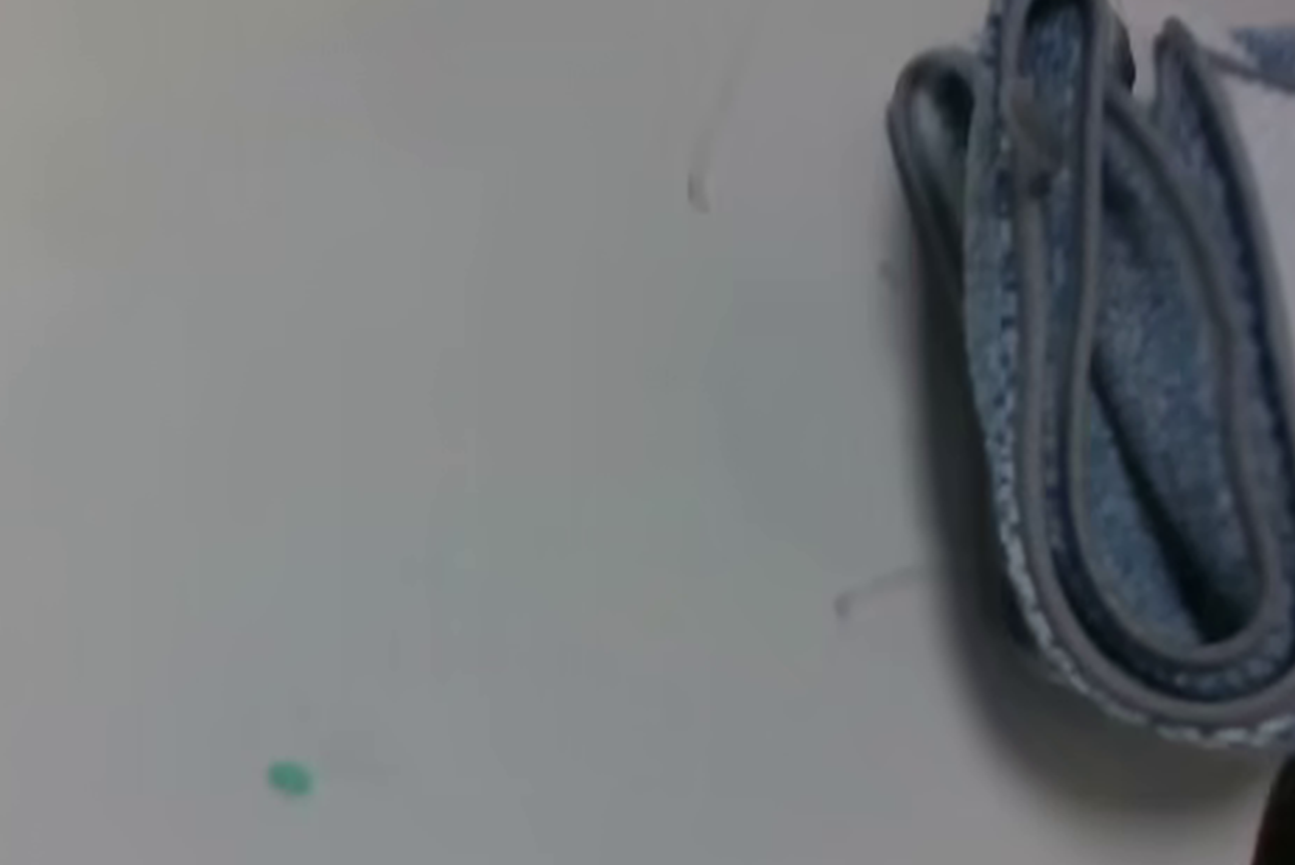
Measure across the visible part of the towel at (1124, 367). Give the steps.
Physical size ~ 14.6 cm
Edge pixels: (1124, 29), (1124, 718)
Size in the image = 718 - 29 = 689 px
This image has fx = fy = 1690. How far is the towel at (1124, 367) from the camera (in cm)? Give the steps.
Depth = focal length * physical size / size in the image = 1690 * 14.6 / 689 = 35.8 cm
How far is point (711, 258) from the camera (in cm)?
40.2
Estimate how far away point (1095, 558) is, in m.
0.34
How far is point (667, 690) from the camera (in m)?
0.37
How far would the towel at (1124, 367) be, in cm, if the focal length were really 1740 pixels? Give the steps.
Depth = focal length * physical size / size in the image = 1740 * 14.6 / 689 = 36.9 cm
